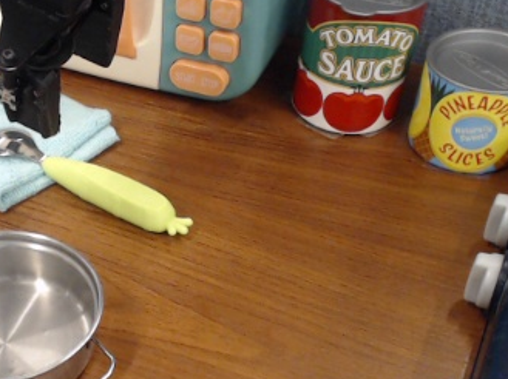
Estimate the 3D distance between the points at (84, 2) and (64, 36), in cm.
2.1
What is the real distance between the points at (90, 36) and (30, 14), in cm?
6.7
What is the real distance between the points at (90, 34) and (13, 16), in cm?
7.0
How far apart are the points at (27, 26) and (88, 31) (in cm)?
7.0
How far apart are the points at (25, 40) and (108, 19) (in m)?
0.069
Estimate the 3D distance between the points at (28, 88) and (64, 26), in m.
0.032
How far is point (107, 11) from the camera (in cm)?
46.5
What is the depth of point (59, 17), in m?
0.422
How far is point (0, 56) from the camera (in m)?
0.410
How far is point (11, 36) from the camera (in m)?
0.416
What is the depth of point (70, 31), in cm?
44.8
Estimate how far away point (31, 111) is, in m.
0.459
